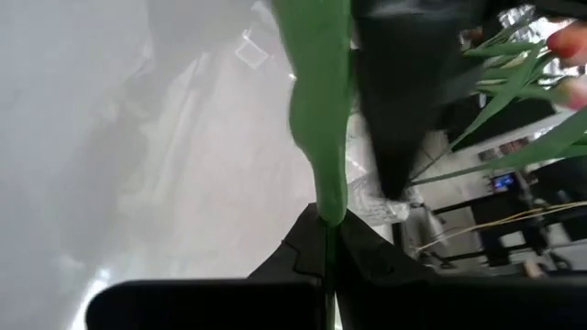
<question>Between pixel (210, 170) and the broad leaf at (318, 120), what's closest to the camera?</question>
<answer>The broad leaf at (318, 120) is nearer.</answer>
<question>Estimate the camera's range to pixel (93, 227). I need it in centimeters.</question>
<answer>Somewhere near 18.2 cm.</answer>
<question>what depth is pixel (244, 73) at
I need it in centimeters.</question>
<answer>About 35.7 cm from the camera.</answer>
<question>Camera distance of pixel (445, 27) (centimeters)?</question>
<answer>Depth: 9.0 cm.</answer>
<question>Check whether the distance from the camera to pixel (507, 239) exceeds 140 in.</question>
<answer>no</answer>
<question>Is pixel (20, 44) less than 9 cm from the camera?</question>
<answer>no</answer>
